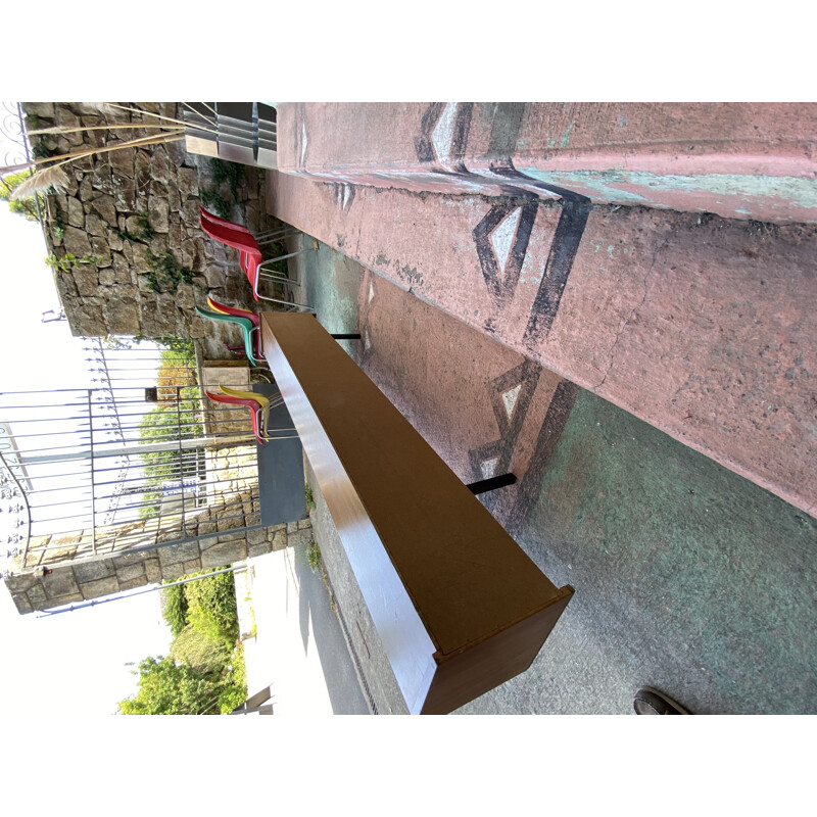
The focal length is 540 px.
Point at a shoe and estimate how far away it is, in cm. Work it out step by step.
Location: (656, 704)
Endpoints: (634, 699), (689, 713)
Size in pixels = sqrt((689 - 634)^2 + (713 - 699)^2) = 57 px
True size: about 13.5 cm
Distance from the camera = focal length * true size / size in pixels = 540 * 13.5 / 57 = 127.9 cm
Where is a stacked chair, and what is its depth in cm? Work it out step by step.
Location: (251, 253)
Endpoints: (199, 206), (314, 310)
Size in pixels = sqrt((314 - 199)^2 + (310 - 206)^2) = 155 px
True size: about 88.3 cm
Distance from the camera = focal length * true size / size in pixels = 540 * 88.3 / 155 = 307.6 cm
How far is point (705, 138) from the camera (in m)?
0.762
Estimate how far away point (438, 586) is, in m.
1.135
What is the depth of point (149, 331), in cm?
416.7
